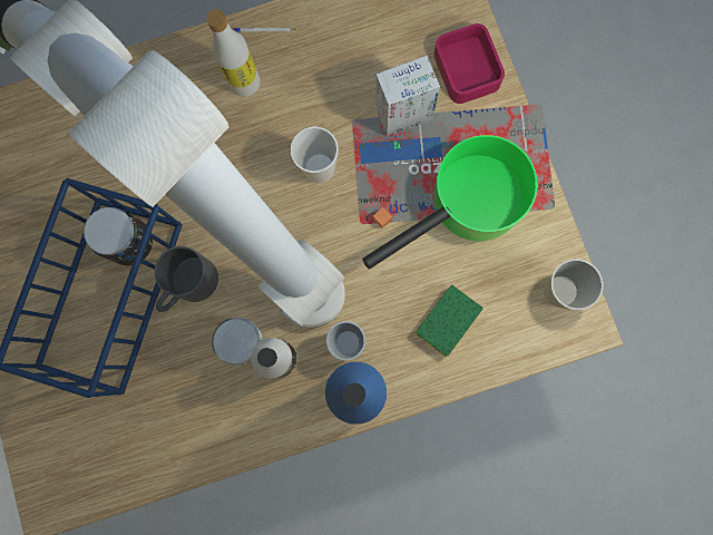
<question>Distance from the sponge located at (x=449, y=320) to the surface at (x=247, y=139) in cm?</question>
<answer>50.6 cm</answer>
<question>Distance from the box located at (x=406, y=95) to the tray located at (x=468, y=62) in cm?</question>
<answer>23.3 cm</answer>
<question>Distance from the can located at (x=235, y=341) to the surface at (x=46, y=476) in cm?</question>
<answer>41.1 cm</answer>
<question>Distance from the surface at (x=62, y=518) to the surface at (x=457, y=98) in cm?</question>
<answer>103.0 cm</answer>
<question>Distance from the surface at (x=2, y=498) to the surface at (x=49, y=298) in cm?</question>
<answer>35.1 cm</answer>
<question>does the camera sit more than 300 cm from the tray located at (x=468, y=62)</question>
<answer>no</answer>
